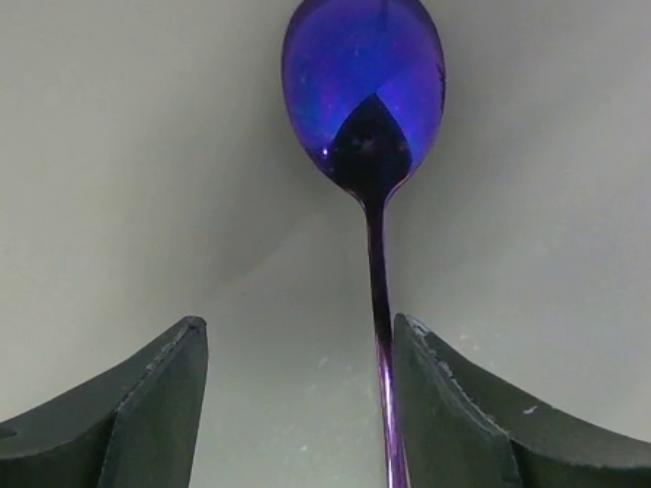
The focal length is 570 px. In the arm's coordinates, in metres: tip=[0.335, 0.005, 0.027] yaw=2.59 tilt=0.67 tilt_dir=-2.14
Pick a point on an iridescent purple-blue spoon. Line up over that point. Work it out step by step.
Iridescent purple-blue spoon: pixel (362, 45)
Spot straight below the gripper: (297, 314)
Offset right in the image ≈ 0.016 m
Offset up in the image ≈ 0.071 m
Image right, in the arm's axes = (cos(yaw), sin(yaw)) = (cos(2.59), sin(2.59)) = (-0.852, 0.524)
Image up, in the arm's axes = (-sin(yaw), cos(yaw)) = (-0.524, -0.852)
Move = offset right · image right + offset up · image up = 0.016 · (-0.852, 0.524) + 0.071 · (-0.524, -0.852) = (-0.051, -0.052) m
Target = tip + move = (0.335, 0.005) + (-0.051, -0.052) = (0.284, -0.047) m
Distance to move = √((-0.051)² + (-0.052)²) = 0.073 m
Lined up before the move (within 0.02 m)? 0.073 ≥ 0.02, so no
